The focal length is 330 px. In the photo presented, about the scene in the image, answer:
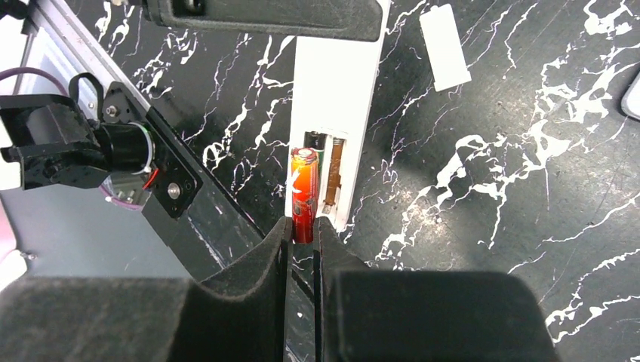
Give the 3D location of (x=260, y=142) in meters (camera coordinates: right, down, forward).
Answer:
(-0.064, -0.044, 0.346)

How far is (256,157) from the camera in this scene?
350 mm

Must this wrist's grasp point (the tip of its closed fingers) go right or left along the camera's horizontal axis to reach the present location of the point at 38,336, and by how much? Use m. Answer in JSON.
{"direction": "left", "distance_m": 0.018}

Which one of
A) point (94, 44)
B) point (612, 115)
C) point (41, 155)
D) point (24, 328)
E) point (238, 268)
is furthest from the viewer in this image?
point (94, 44)

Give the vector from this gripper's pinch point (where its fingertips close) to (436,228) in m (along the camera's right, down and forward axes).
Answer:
(0.106, 0.019, 0.127)

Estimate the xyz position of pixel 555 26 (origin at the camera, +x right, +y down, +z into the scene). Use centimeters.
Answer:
(16.3, -10.9, 22.4)

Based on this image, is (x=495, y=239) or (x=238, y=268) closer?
(x=238, y=268)

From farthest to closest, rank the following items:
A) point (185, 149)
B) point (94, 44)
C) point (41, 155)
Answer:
1. point (94, 44)
2. point (185, 149)
3. point (41, 155)

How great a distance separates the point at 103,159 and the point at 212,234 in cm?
14.2

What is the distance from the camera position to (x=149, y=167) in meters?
0.41

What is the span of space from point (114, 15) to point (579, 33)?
1.657ft

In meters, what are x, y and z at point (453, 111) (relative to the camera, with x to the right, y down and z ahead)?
(0.106, -0.058, 0.260)

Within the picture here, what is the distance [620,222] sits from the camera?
222mm

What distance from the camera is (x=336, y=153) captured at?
0.528 ft

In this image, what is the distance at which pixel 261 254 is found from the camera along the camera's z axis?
0.321 ft

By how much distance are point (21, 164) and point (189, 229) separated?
17.7 centimetres

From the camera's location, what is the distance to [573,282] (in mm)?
238

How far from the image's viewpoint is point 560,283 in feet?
0.79

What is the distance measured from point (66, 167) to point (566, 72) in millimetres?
424

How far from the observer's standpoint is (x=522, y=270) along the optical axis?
25.2cm

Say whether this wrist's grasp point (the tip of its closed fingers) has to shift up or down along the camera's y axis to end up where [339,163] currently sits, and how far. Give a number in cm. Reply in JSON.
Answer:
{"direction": "up", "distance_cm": 2.8}

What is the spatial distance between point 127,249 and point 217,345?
0.51 m

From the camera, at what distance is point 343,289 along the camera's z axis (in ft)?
0.11

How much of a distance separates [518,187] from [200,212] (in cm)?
33.7

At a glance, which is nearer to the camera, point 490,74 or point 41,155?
point 490,74

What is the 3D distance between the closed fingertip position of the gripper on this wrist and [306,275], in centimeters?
20.7

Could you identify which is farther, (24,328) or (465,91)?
(465,91)
